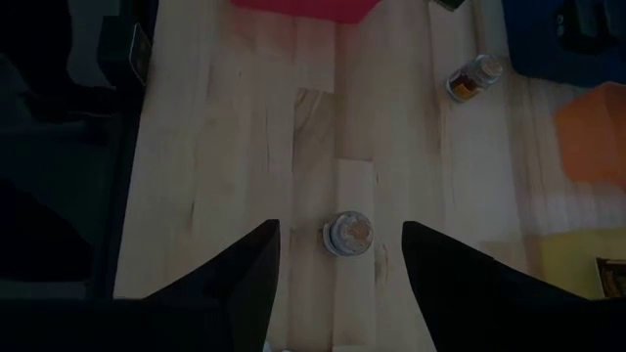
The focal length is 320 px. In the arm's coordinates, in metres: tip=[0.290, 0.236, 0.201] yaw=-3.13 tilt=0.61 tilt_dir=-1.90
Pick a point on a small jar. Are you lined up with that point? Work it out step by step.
Small jar: at (474, 77)
Where the gripper would land if it went straight down: (276, 241)
Gap right in the picture ≈ 0.224 m
Gap up in the picture ≈ 0.189 m
Picture right, in the arm's axes = (cos(yaw), sin(yaw)) = (cos(-3.13), sin(-3.13)) = (-1.000, -0.012)
Picture up, in the arm's axes = (-sin(yaw), cos(yaw)) = (0.012, -1.000)
Move = gap right × picture right + gap up × picture up = 0.224 × (-1.000, -0.012) + 0.189 × (0.012, -1.000) = (-0.222, -0.192) m
New position = tip + move = (0.290, 0.236) + (-0.222, -0.192) = (0.068, 0.044) m
Distance to move = √((-0.222)² + (-0.192)²) = 0.294 m
Lined up (within 0.02 m)? 0.294 ≥ 0.02, so no
